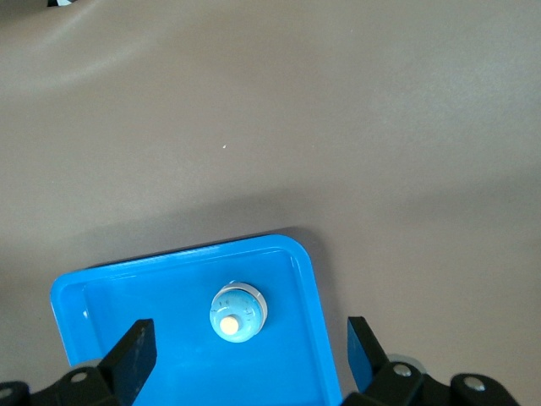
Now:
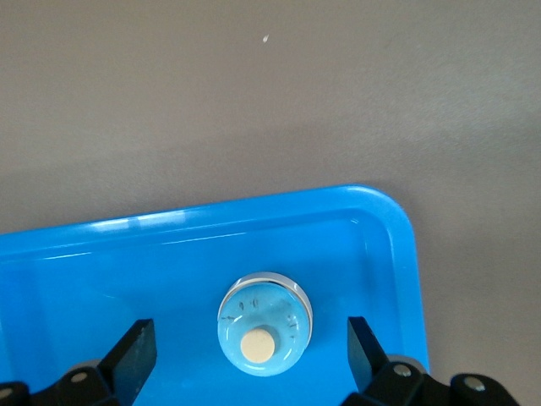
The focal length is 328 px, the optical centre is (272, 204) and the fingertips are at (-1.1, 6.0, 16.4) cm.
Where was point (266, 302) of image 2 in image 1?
[233, 301]
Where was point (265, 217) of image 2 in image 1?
[229, 255]
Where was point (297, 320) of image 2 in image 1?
[253, 310]
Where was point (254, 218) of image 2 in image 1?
[223, 255]
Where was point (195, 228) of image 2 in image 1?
[195, 261]
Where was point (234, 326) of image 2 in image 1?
[217, 315]
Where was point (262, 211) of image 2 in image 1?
[227, 251]
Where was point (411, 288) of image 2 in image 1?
[311, 292]
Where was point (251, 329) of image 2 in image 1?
[225, 316]
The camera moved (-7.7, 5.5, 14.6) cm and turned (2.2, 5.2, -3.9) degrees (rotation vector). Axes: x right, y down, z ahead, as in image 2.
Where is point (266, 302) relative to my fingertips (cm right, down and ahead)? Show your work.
In image 1: (233, 301)
Lens distortion: small
Corrected for the turn = (233, 301) rotated by (-2.2, -5.2, 3.9) degrees = (195, 313)
Parallax in x = 195 - 266 = -71 px
Pixels from centre = 195 - 272 = -77 px
Depth = (focal length * move right - pixels from centre * move ahead) / parallax = (328 * (-7.7) - (-77) * 14.6) / (-71) = (-2525.6 - (-1124.2)) / (-71) = -1401.4 / (-71) = 19.7 cm
Right of the camera = (x - centre x) * depth / focal length = (266 - 272) * 19.7 / 328 = -0.4 cm
Down from the camera = (y - centre y) * depth / focal length = (302 - 204) * 19.7 / 328 = 5.9 cm
Offset = (right, down, depth) - fingertips = (-0.4, 5.9, 19.7) - (-1.1, 6.0, 16.4) = (0.7, -0.1, 3.3) cm
If I closed now, would that point be between the fingertips? no
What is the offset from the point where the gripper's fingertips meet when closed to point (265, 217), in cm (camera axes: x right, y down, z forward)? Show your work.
In image 1: (229, 255)
Lens distortion: small
Corrected for the turn = (229, 255) rotated by (-2.2, -5.2, 3.9) degrees = (194, 265)
Parallax in x = 194 - 265 = -71 px
Pixels from centre = 194 - 272 = -78 px
Depth = (focal length * move right - pixels from centre * move ahead) / parallax = (328 * (-7.7) - (-78) * 14.6) / (-71) = (-2525.6 - (-1138.8)) / (-71) = -1386.8 / (-71) = 19.5 cm
Right of the camera = (x - centre x) * depth / focal length = (265 - 272) * 19.5 / 328 = -0.4 cm
Down from the camera = (y - centre y) * depth / focal length = (217 - 204) * 19.5 / 328 = 0.8 cm
Offset = (right, down, depth) - fingertips = (-0.4, 0.8, 19.5) - (-1.1, 6.0, 16.4) = (0.7, -5.2, 3.1) cm
If I closed now, would that point be between the fingertips? no
